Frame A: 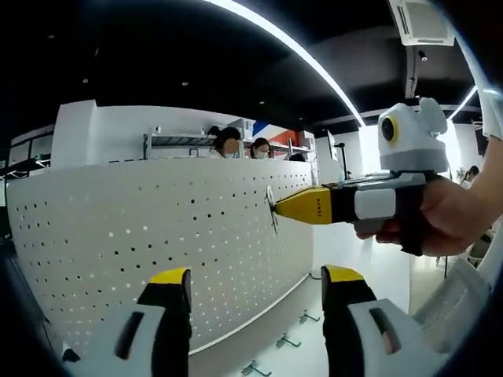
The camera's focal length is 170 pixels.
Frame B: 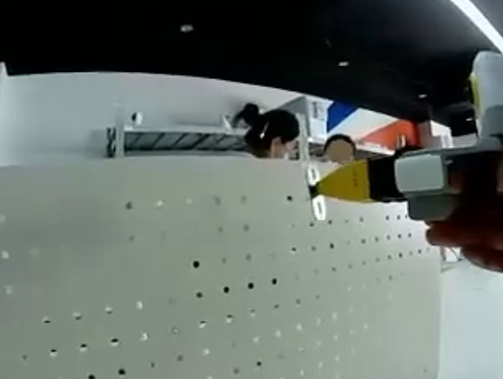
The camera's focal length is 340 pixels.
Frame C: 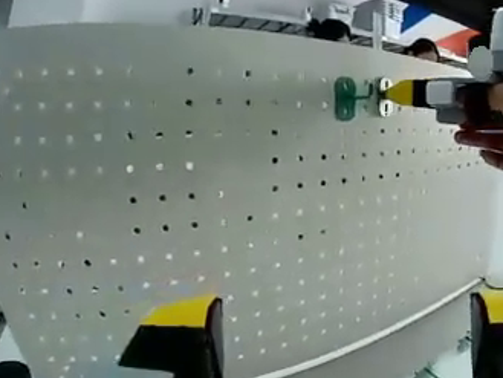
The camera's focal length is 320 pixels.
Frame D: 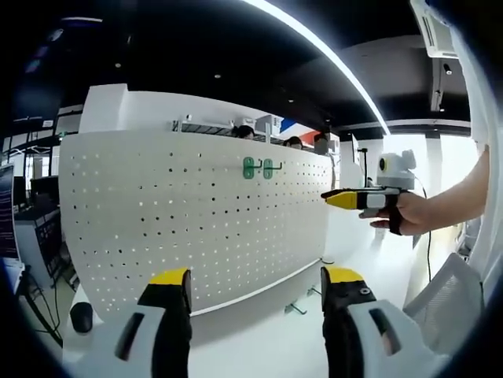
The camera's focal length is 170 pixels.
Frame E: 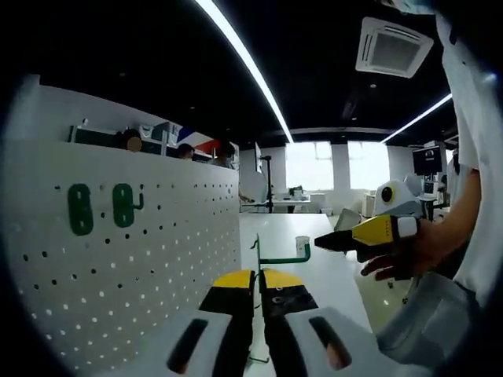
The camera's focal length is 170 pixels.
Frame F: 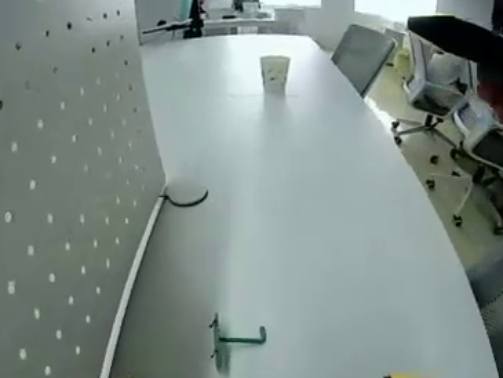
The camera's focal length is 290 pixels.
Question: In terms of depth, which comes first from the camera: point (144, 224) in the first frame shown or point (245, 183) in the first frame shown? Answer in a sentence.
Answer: In the comparison between point (144, 224) in the first frame shown and point (245, 183) in the first frame shown, the closer to the camera is point (144, 224) in the first frame shown.

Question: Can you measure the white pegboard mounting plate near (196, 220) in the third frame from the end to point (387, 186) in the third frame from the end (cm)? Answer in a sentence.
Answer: The Euclidean distance from the white pegboard mounting plate near (196, 220) in the third frame from the end to point (387, 186) in the third frame from the end measures 34.5 cm.

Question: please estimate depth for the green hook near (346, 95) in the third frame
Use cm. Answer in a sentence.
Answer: The camera is separated from the green hook near (346, 95) in the third frame by 30.1 cm.

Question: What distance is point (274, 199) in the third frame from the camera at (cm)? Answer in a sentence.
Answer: The camera sees point (274, 199) in the third frame at a depth of 30.1 cm.

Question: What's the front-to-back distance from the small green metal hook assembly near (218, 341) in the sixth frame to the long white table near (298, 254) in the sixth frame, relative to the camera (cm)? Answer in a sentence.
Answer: The front-to-back separation from the small green metal hook assembly near (218, 341) in the sixth frame back to the long white table near (298, 254) in the sixth frame is 7.5 cm.

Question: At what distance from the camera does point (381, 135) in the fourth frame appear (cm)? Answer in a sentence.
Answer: The camera's distance to point (381, 135) in the fourth frame comes out to 403.9 cm.

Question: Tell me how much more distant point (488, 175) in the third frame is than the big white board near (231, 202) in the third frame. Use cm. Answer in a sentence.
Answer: The range offset of point (488, 175) in the third frame beyond the big white board near (231, 202) in the third frame is 13.5 cm.

